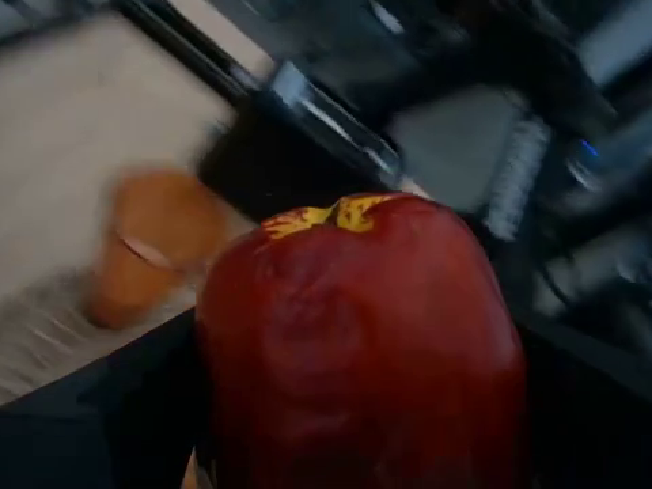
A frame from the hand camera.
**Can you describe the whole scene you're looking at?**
A glossy dark red object that looks like an apple fills the lower middle of my view, with dark shapes on either side of it. Behind it, on the left, a blurry orange object rests on a pale surface. The upper right is filled with dark, blurred equipment and a small blue light.

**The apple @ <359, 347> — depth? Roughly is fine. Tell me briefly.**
Roughly 0.07 m from the viewpoint.

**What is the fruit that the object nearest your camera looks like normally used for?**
It looks like an apple, which is normally eaten as food.

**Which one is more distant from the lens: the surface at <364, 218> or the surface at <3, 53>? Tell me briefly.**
The surface at <3, 53> lies farther out.

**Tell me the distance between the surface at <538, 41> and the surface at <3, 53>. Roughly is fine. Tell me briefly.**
Roughly 0.55 m.

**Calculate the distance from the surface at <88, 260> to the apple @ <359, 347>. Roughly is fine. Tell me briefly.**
Roughly 0.42 m.

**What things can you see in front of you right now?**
I can see a shiny dark red, apple-like object with yellow markings on top, a blurry orange object, and some dark equipment behind them.

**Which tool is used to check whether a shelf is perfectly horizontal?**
A spirit level

